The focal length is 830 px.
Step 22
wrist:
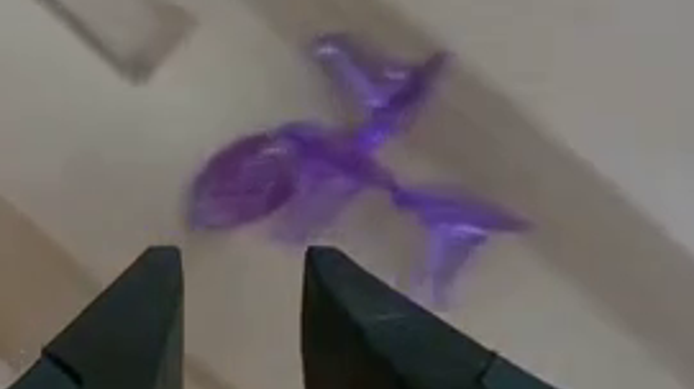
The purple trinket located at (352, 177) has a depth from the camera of 157 millimeters.
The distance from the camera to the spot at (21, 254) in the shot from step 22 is 149 millimeters.
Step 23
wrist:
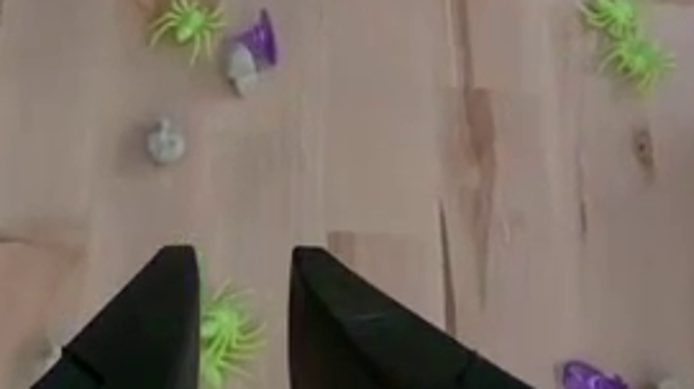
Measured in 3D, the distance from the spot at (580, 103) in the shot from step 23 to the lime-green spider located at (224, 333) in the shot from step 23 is 173 millimeters.
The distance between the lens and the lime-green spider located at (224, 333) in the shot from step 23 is 289 millimeters.
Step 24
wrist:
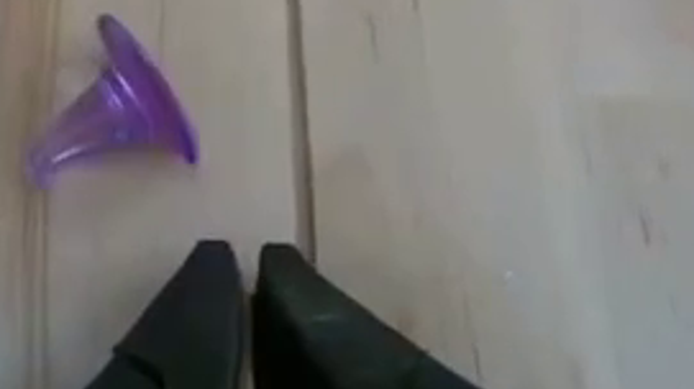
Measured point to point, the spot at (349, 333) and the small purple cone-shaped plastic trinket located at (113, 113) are 50 millimeters apart.
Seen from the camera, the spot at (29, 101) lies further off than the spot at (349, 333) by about 27 millimeters.
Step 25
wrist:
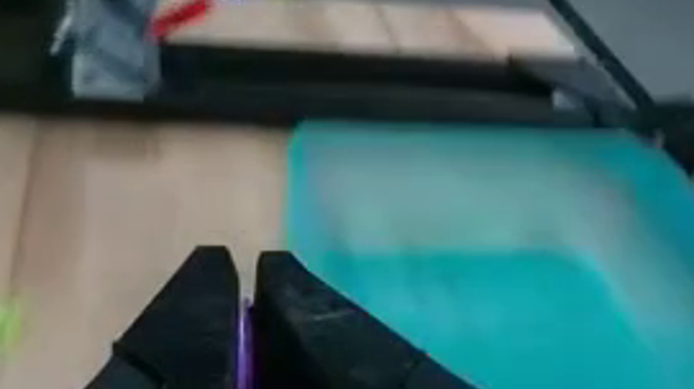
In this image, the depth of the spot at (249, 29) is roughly 599 millimeters.
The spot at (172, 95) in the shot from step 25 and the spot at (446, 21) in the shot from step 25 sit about 277 millimeters from each other.
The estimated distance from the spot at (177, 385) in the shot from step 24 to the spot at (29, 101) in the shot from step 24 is 58 millimeters.
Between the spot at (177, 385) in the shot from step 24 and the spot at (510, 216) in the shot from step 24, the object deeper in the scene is the spot at (510, 216) in the shot from step 24.
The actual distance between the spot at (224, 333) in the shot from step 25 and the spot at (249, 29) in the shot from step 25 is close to 540 millimeters.
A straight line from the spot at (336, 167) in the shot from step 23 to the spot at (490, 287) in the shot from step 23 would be 71 millimeters long.
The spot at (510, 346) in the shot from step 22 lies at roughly 164 millimeters from the camera.
